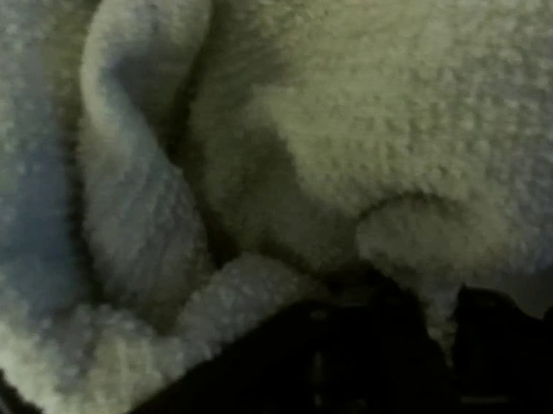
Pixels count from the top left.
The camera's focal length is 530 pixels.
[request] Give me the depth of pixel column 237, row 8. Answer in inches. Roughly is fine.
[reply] Roughly 5 inches from the viewpoint.
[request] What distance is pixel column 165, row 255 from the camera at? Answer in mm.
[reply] 134 millimeters from the camera.
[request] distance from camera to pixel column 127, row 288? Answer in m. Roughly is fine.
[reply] Depth: 0.13 meters.
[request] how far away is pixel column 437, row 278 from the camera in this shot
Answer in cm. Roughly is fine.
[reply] Pixel column 437, row 278 sits about 13 centimeters away.
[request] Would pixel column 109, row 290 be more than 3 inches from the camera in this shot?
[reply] Yes
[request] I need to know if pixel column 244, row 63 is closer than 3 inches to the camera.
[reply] No
